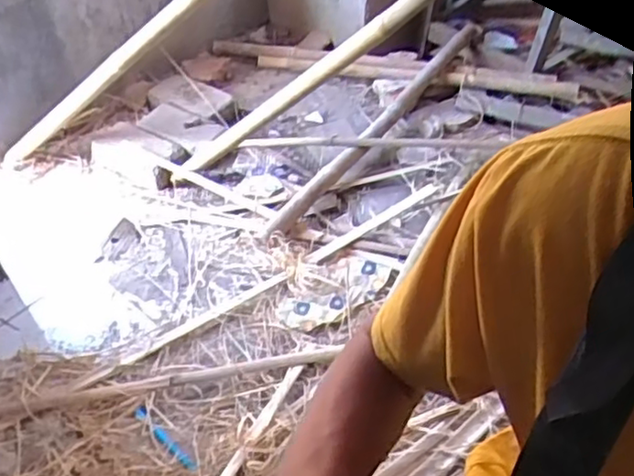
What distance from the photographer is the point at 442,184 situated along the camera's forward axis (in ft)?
4.681

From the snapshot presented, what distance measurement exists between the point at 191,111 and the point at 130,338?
0.652 m

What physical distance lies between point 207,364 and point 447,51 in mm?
1046

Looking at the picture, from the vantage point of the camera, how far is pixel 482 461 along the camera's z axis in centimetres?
61.7

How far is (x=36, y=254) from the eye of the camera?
1560mm

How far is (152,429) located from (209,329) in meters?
0.210

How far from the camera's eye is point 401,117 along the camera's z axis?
1.626 meters

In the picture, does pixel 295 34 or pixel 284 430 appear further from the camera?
pixel 295 34

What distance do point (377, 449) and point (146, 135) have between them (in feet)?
4.071

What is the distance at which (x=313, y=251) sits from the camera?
129.8 centimetres

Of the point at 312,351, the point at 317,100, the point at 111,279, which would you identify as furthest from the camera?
the point at 317,100

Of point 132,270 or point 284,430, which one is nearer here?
point 284,430

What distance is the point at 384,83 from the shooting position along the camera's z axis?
174.9cm

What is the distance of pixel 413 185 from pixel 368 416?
0.991m

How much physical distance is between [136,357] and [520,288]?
92.8 cm

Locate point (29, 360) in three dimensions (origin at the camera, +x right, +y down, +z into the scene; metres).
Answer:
(-0.500, 0.213, 1.170)

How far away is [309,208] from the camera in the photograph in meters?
1.408

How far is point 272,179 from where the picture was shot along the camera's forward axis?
4.923 ft

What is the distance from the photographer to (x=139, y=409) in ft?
3.563

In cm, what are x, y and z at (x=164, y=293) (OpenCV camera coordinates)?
(-29.0, 10.5, 127.8)

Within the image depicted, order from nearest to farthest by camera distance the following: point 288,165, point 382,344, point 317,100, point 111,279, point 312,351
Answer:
1. point 382,344
2. point 312,351
3. point 111,279
4. point 288,165
5. point 317,100

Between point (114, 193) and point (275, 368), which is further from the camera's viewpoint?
point (114, 193)

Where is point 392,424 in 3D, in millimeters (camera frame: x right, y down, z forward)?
(58, 144, 518)
